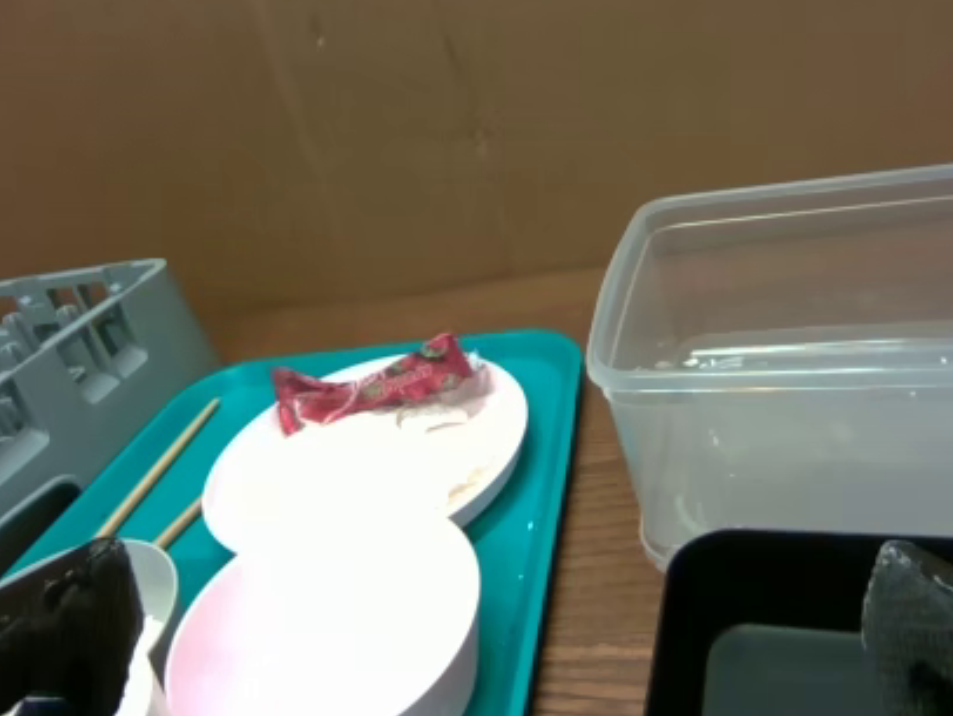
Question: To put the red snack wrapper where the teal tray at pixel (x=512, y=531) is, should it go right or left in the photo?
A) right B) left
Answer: A

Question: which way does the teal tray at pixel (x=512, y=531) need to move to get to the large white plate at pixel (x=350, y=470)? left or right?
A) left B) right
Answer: A

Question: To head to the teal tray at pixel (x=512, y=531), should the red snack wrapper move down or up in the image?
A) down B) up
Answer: A

